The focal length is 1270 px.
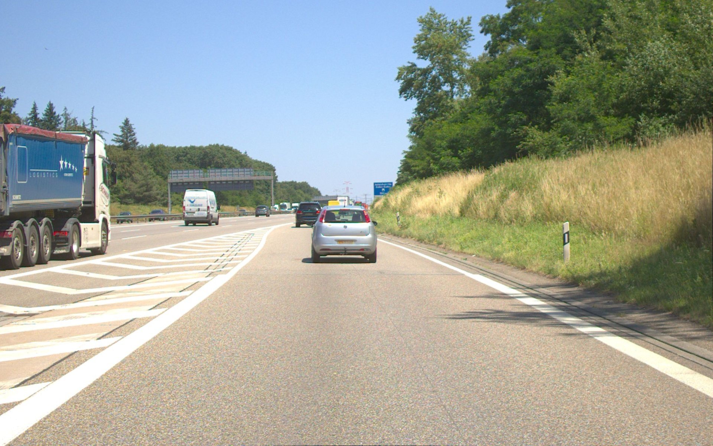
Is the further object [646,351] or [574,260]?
[574,260]

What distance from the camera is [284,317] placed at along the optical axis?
17.6 m

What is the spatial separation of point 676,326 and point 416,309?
430 centimetres

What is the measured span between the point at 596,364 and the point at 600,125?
43.0 m

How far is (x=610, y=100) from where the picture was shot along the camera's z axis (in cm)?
5490

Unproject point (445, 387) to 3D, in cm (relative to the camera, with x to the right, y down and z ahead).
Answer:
(76, 141, 1069)

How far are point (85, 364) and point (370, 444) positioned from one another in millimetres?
4825

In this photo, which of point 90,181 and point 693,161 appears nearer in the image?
point 693,161

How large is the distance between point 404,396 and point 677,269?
11530 mm

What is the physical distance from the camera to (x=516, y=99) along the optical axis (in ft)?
247

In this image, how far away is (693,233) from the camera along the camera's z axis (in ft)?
75.6

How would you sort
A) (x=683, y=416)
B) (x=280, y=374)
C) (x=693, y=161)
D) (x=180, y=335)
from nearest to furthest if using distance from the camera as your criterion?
(x=683, y=416), (x=280, y=374), (x=180, y=335), (x=693, y=161)

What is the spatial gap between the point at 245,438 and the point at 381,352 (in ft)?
16.6

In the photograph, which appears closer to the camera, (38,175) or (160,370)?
(160,370)

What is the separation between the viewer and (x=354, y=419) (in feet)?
30.1

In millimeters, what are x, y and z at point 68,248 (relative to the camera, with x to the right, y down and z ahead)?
(-7544, 790, 33621)

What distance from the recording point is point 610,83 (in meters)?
54.8

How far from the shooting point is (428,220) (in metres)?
61.7

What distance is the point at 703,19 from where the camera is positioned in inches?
2237

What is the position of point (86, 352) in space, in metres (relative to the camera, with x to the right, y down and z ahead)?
(-2.80, 1.39, 13.33)

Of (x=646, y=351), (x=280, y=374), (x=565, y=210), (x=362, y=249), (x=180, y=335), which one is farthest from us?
(x=565, y=210)

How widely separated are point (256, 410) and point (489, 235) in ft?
106

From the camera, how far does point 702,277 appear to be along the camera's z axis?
62.6ft
